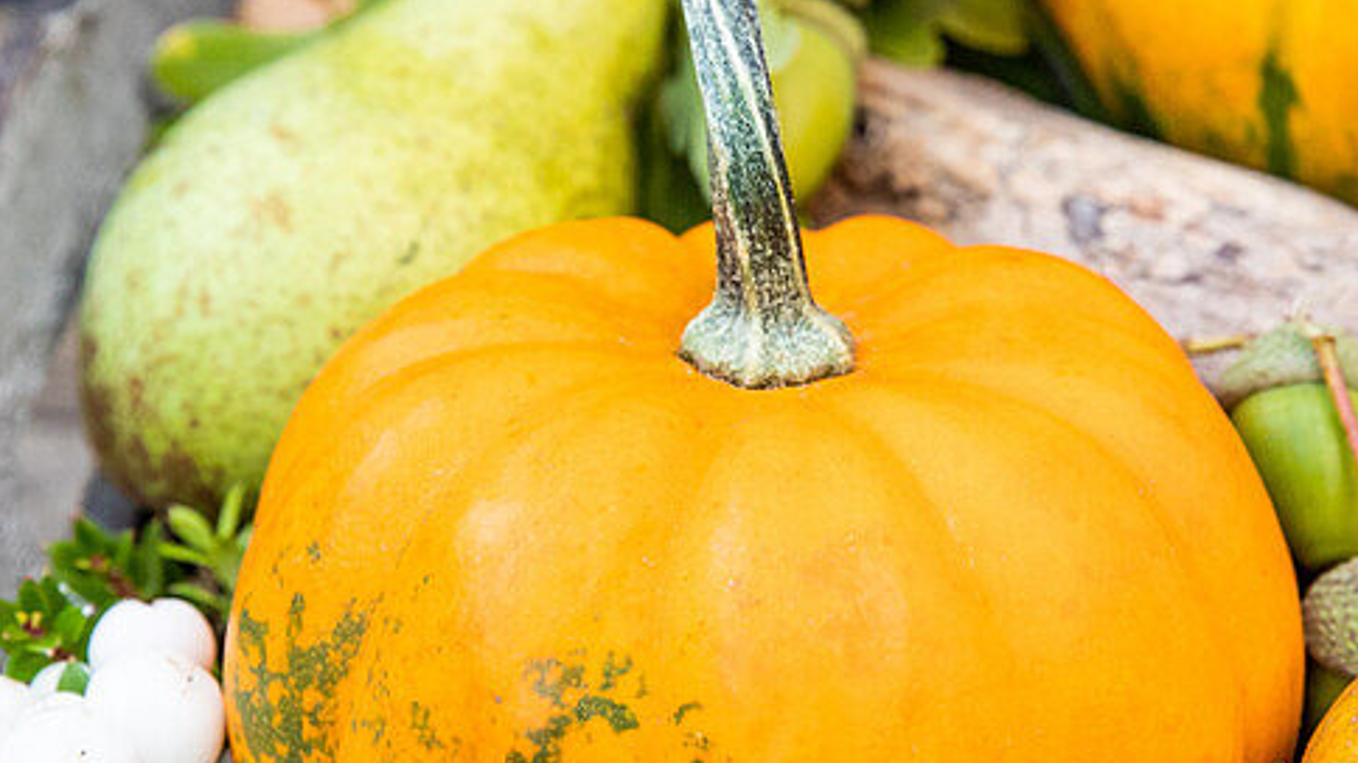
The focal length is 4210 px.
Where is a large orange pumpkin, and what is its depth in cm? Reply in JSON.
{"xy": [756, 629], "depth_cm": 48.6}
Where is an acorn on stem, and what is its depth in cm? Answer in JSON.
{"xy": [1308, 439], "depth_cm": 55.1}
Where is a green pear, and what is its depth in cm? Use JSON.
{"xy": [382, 158], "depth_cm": 61.5}
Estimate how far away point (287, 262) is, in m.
0.611
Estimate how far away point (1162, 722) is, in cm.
50.0
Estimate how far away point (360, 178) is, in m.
0.614
